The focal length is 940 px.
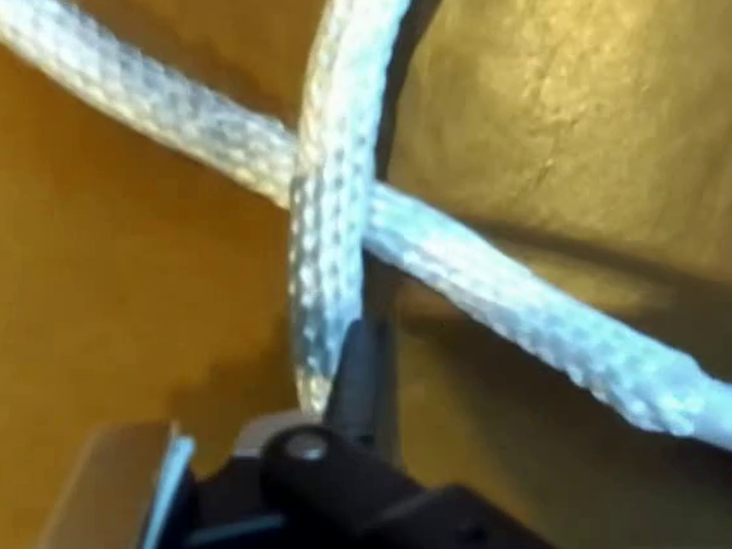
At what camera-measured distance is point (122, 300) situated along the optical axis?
198 mm

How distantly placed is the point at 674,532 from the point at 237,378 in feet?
0.313

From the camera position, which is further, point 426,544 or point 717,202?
point 717,202

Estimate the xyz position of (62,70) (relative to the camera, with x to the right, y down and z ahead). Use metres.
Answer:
(-0.056, -0.038, 0.183)

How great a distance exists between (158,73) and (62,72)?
18mm

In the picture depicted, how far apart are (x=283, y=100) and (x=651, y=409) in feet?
0.301

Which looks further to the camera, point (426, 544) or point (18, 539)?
point (18, 539)

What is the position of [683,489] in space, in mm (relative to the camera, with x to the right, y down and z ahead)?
(65, 44, 188)

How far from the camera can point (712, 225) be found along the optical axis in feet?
0.585

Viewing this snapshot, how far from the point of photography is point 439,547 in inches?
3.50

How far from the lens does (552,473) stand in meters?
0.192

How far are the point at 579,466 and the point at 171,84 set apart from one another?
11.0 centimetres

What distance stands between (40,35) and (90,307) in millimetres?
54

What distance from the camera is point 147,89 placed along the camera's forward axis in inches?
7.08

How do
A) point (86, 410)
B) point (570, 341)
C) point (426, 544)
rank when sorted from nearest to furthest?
1. point (426, 544)
2. point (570, 341)
3. point (86, 410)

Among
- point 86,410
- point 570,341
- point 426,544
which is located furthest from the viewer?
point 86,410

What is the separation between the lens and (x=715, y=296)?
18.0cm

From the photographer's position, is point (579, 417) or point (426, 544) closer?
point (426, 544)

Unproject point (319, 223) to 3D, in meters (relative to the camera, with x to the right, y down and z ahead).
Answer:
(-0.008, -0.009, 0.169)

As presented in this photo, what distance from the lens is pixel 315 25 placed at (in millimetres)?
182

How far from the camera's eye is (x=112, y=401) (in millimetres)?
202

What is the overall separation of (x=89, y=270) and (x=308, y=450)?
0.322 ft

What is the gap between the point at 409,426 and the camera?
194 mm
